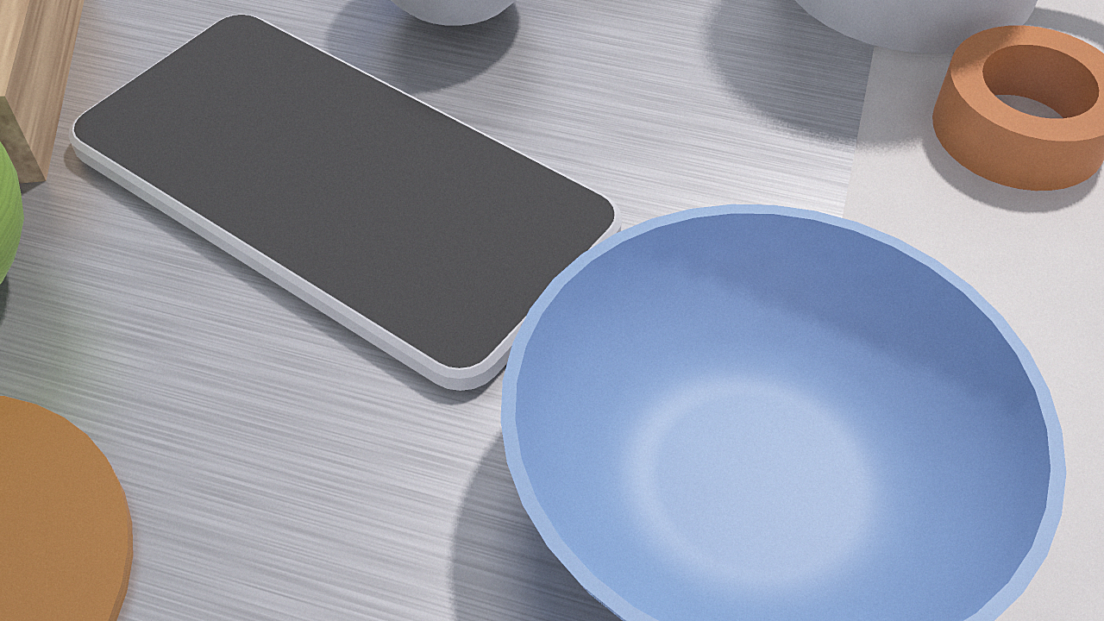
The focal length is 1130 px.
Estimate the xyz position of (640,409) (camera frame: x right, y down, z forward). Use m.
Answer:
(0.021, 0.023, 0.266)

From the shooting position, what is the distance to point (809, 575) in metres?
0.240

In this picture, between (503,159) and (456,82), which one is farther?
(456,82)

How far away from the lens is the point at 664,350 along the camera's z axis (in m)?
0.271

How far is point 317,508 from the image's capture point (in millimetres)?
254

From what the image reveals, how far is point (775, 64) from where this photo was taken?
35.2 cm

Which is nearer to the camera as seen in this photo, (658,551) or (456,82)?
(658,551)

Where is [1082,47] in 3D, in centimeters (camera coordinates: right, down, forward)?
(15.5, -7.7, 32.9)

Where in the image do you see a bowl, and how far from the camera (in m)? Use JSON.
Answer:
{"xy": [780, 426], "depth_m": 0.264}

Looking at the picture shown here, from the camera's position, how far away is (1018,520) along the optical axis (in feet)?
0.737

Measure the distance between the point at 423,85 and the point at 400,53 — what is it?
0.018 m

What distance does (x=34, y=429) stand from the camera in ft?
0.860

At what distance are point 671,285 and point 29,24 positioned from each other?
19.6 cm

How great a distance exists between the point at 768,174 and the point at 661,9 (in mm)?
81

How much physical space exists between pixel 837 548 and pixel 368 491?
0.105m

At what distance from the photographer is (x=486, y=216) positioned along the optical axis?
0.981 ft

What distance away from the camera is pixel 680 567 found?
24.2 centimetres

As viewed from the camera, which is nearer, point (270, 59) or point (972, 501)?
point (972, 501)
